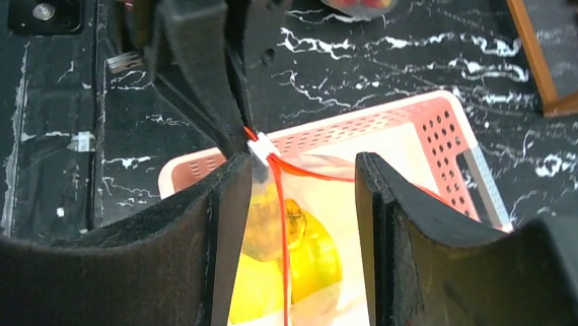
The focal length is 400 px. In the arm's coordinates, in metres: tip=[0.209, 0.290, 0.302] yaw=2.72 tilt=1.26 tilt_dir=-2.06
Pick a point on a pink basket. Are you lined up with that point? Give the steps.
Pink basket: at (420, 134)
Spot straight below the gripper: (268, 208)
Gap right in the picture ≈ 0.186 m
Gap up in the picture ≈ 0.106 m
Picture right, in the arm's axes = (cos(yaw), sin(yaw)) = (cos(2.72), sin(2.72)) = (-0.912, 0.409)
Picture up, in the arm's axes = (-sin(yaw), cos(yaw)) = (-0.409, -0.912)
Move = gap right * picture right + gap up * picture up = 0.186 * (-0.912, 0.409) + 0.106 * (-0.409, -0.912) = (-0.213, -0.021) m
New position = tip + move = (0.209, 0.290) + (-0.213, -0.021) = (-0.004, 0.269) m
Distance to move = sqrt((-0.213)^2 + (-0.021)^2) = 0.214 m
Lined up (within 0.02 m)? 0.214 >= 0.02, so no
